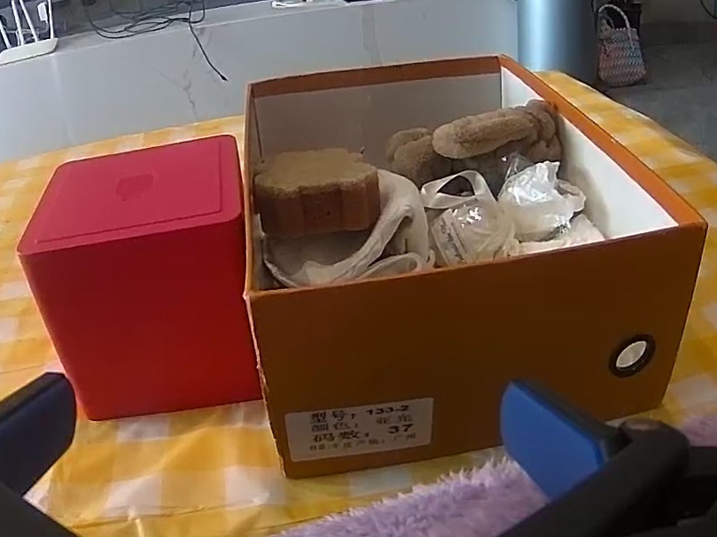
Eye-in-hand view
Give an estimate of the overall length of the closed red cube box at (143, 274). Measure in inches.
roughly 6.2 in
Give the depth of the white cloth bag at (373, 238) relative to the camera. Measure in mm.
roughly 375 mm
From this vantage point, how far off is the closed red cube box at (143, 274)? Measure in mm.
roughly 319 mm
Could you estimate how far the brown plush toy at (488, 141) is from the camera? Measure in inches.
roughly 15.8 in
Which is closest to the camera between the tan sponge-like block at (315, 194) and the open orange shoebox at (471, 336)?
the open orange shoebox
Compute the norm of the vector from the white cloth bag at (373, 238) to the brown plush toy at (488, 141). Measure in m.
roughly 0.101 m
